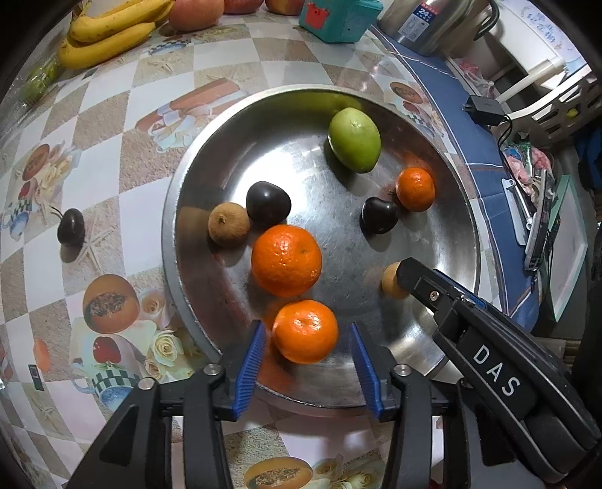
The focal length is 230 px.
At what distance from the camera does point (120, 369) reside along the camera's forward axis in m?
0.11

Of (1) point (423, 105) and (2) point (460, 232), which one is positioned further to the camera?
(1) point (423, 105)

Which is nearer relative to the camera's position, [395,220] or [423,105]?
[395,220]

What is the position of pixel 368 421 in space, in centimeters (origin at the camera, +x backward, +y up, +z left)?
(-14.8, -12.5, -5.1)

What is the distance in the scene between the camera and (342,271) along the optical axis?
16.0 centimetres

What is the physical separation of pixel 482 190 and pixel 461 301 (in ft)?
0.88

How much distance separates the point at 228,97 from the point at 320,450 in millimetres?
295

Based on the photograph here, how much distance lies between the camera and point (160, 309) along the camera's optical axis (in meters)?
0.12

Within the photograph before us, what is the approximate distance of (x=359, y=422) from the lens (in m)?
0.15

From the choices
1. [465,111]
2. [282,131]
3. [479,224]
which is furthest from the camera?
[465,111]

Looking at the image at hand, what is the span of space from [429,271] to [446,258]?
0.09 metres

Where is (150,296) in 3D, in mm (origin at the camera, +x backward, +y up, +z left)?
(-124, -20, 100)

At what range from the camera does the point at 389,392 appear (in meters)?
0.06

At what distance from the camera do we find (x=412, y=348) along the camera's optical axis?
158 millimetres

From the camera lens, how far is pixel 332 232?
16.2 cm

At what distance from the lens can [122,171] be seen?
0.12 meters

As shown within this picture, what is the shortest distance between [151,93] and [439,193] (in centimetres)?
28.4
